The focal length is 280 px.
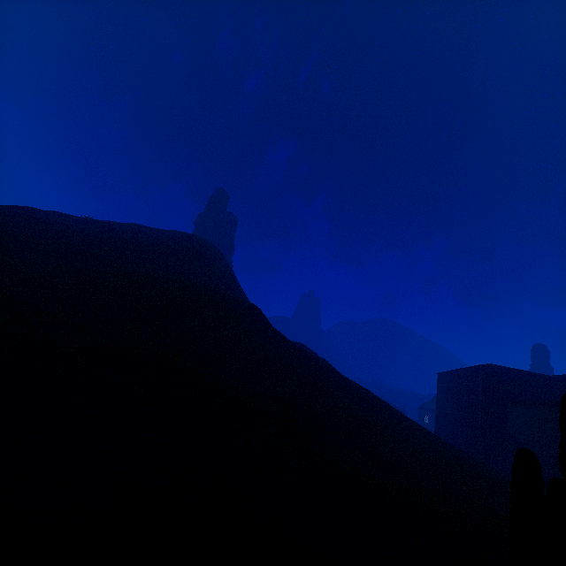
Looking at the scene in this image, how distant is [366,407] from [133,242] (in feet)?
105

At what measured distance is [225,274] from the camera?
1655 inches

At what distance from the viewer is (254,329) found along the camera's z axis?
2753 cm

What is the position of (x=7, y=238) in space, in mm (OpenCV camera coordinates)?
(-23058, -3738, 23688)

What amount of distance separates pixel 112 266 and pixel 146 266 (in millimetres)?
4314

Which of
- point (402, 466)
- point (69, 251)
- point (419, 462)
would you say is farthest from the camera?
point (69, 251)

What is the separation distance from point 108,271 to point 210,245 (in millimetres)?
23093

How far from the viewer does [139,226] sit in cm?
4359

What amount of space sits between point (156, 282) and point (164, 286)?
1.27 m

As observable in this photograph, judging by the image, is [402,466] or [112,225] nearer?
[402,466]

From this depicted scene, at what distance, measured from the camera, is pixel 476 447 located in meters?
33.8

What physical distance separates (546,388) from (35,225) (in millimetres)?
60457

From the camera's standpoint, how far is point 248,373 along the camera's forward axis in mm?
23875

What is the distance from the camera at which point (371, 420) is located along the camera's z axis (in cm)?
2409

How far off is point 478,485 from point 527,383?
24276mm

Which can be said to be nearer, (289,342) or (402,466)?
(402,466)

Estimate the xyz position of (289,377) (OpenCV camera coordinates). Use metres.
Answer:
(0.59, 8.33, 25.02)

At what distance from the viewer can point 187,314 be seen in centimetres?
2191

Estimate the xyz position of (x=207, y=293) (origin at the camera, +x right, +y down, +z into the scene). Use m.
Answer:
(-7.10, 0.96, 26.58)

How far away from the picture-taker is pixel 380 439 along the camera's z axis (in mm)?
21516

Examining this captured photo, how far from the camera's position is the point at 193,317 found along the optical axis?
2233cm

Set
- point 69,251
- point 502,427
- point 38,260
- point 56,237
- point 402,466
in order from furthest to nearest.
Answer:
point 502,427 → point 56,237 → point 69,251 → point 38,260 → point 402,466

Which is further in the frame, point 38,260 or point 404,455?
point 38,260
